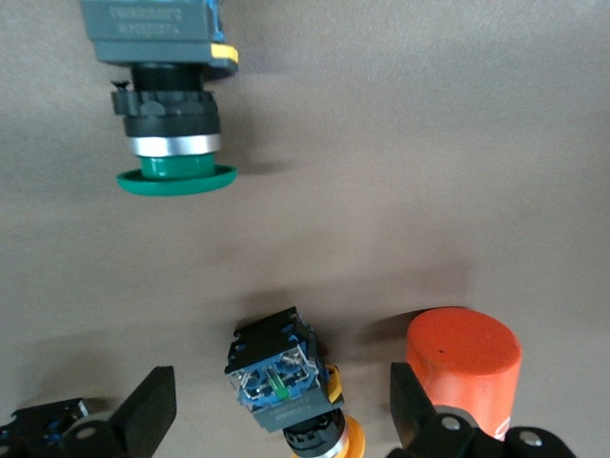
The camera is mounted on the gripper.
From the fingertips, the distance to the yellow button at (286, 382) comes to 0.4 inches.
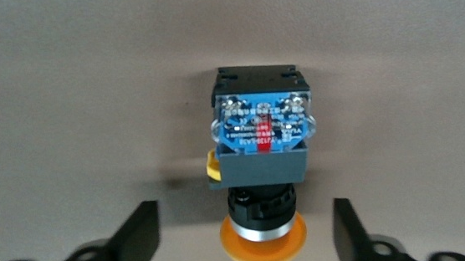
From the fingertips, the distance to the yellow-capped button at (261, 150) comes to 2.4 inches.
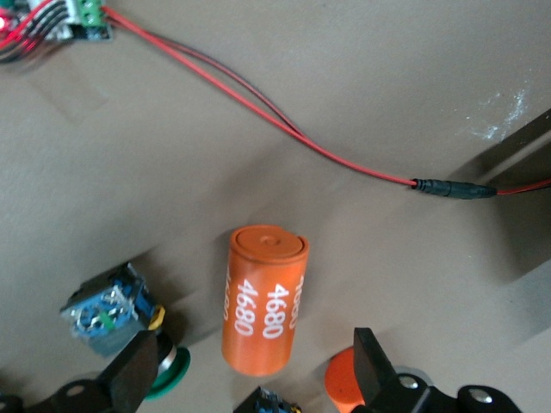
From the fingertips, the distance to the orange cylinder comes to 0.7 inches.
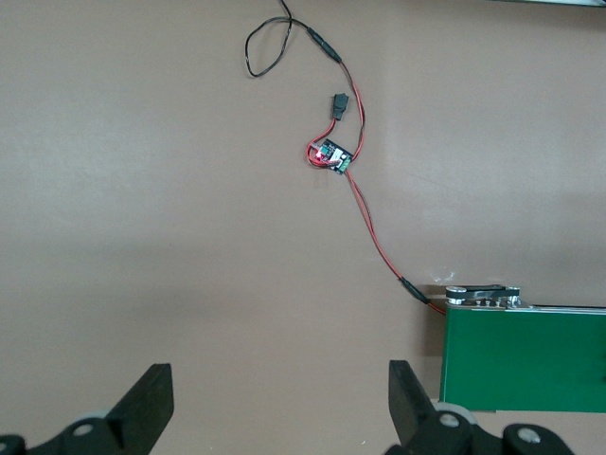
From the fingertips, the distance to the board at (331, 156) comes to 16.9 inches.
